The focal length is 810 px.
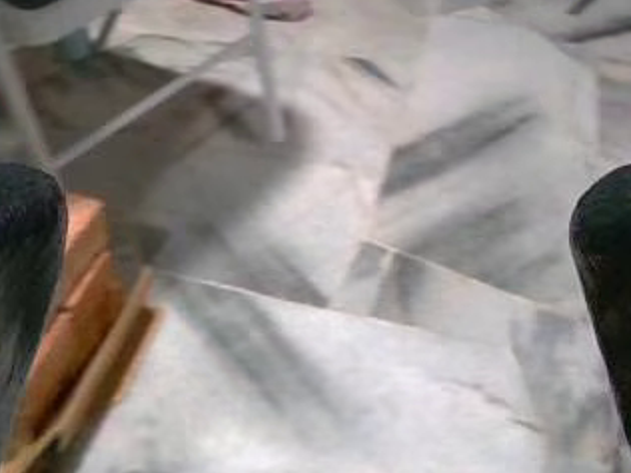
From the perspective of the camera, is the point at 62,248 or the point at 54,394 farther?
the point at 54,394

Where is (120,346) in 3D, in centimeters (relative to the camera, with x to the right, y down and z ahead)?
(-23.5, 13.2, 96.8)

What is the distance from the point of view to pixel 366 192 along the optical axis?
1200mm

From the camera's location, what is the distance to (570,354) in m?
1.035

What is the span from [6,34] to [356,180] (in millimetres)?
573

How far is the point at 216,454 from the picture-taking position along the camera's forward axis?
904mm

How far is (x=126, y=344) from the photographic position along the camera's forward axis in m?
0.981

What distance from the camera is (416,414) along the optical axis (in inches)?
37.81

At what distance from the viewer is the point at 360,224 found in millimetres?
1155

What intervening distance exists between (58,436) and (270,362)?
0.265 m

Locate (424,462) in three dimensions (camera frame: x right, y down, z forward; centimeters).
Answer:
(11.8, 24.7, 92.3)

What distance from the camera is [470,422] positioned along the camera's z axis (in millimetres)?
959

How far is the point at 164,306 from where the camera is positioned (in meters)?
1.031

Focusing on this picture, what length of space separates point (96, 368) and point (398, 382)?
0.353 meters

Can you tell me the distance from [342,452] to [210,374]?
17.9 cm

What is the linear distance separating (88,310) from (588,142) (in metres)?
0.837

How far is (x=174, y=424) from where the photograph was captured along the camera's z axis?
922 millimetres

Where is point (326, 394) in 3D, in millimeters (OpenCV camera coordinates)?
(11, 183, 968)

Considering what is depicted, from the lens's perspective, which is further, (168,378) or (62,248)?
(168,378)

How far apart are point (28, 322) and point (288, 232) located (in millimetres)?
1045
